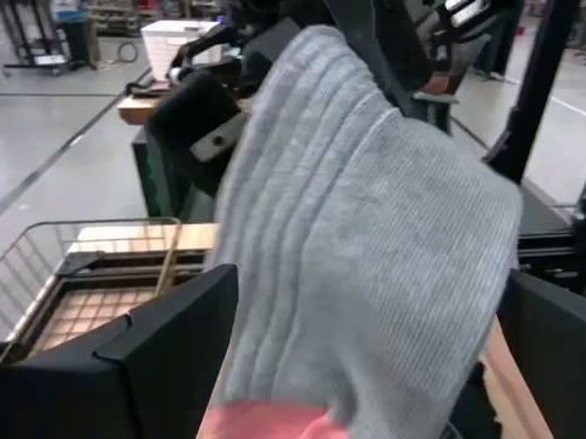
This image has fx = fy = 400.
the surface at [537, 84] vs the surface at [316, 88] nearer	the surface at [316, 88]
the surface at [115, 266] distance from viewpoint	28.6 inches
the surface at [161, 123] depth (from camera)	8.0 inches
nearer the camera, the surface at [265, 168] or the surface at [537, 272]	the surface at [265, 168]
